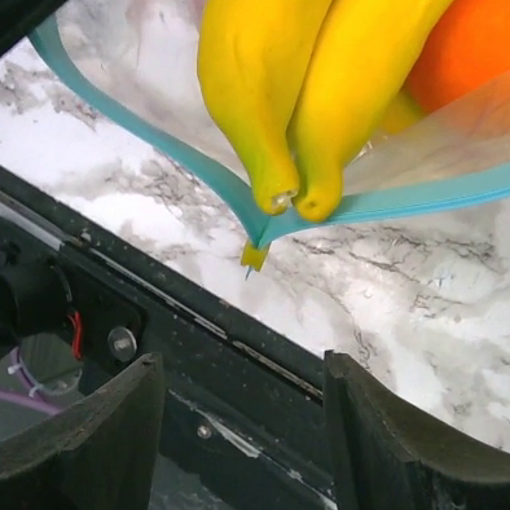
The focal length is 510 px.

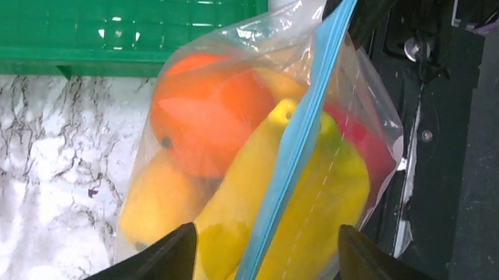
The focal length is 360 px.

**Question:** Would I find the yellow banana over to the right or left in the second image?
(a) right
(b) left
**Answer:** (a)

